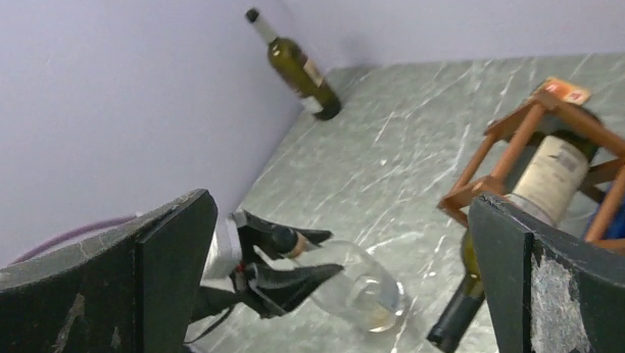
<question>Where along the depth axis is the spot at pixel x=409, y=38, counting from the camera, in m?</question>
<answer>0.913 m</answer>
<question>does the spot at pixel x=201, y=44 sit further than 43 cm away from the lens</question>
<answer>Yes</answer>
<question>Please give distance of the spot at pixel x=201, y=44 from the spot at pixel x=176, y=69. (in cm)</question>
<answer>8.0 cm</answer>
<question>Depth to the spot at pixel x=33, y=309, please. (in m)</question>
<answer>0.074 m</answer>
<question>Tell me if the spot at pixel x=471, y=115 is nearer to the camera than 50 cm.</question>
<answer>No</answer>
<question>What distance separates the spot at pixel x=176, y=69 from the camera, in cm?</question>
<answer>90.6 cm</answer>
